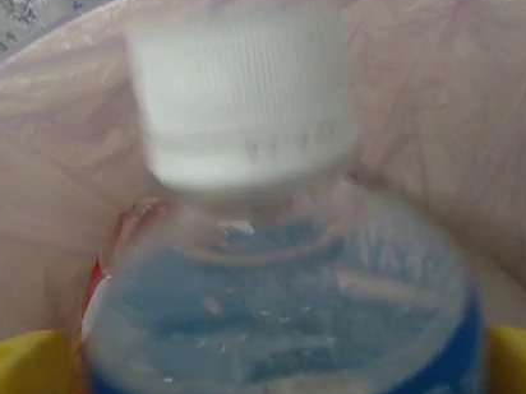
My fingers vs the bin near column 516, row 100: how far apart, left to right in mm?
75 millimetres right
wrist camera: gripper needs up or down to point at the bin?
Up
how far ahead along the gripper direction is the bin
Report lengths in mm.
76 millimetres
